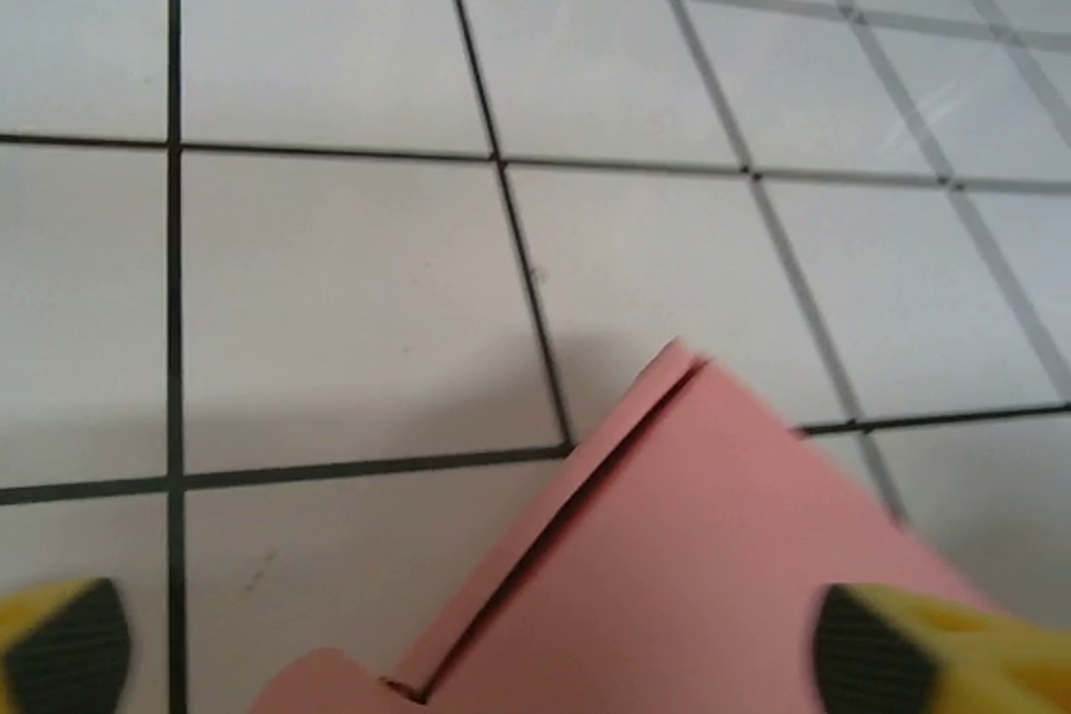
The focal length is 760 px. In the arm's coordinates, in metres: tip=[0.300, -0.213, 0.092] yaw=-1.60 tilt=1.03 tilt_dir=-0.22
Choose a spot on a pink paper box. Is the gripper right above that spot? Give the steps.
Pink paper box: at (621, 652)
Spot straight below the gripper: (363, 685)
Error right in the image ~ 0.049 m
Error up in the image ~ 0.005 m
Image right, in the arm's axes = (cos(yaw), sin(yaw)) = (cos(-1.60), sin(-1.60)) = (-0.029, -1.000)
Image up, in the arm's axes = (-sin(yaw), cos(yaw)) = (1.000, -0.029)
Move = error right * image right + error up * image up = 0.049 * (-0.029, -1.000) + 0.005 * (1.000, -0.029) = (0.004, -0.049) m
Target = tip + move = (0.300, -0.213) + (0.004, -0.049) = (0.304, -0.262) m
Distance to move = sqrt(0.004**2 + (-0.049)**2) = 0.049 m
Lined up (within 0.02 m)? 0.049 >= 0.02, so no
